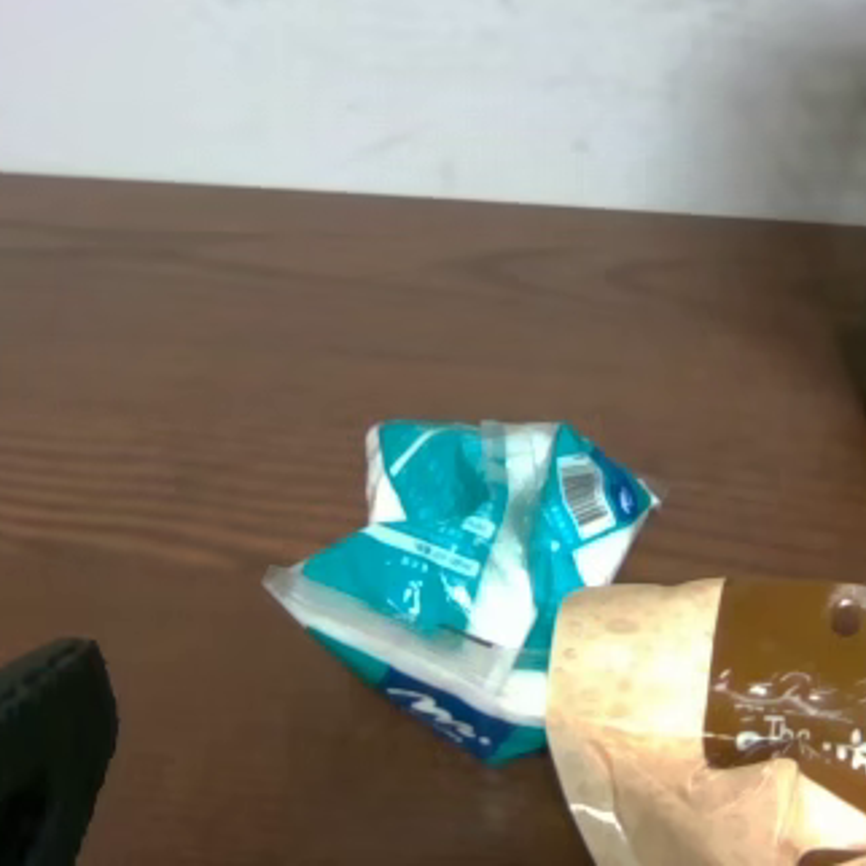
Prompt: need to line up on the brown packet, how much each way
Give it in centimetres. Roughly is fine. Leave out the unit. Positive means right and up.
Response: (7, -10)

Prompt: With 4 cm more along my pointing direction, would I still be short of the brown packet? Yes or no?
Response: yes

